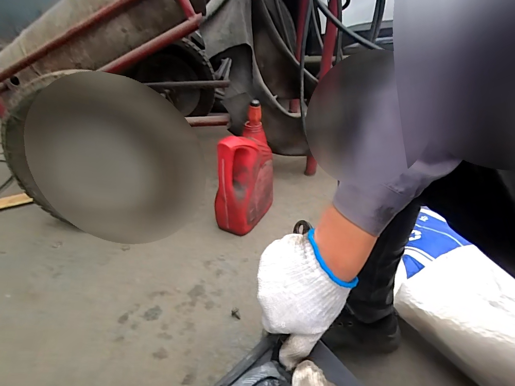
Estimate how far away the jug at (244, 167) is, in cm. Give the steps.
Edges: (250, 103), (250, 231)
True span ≈ 36.6 cm
Apparent span = 231 − 103 = 128 px
Focal length ≈ 300 px
Depth = focal length × true span / apparent span = 300 × 36.6 / 128 = 85.8 cm
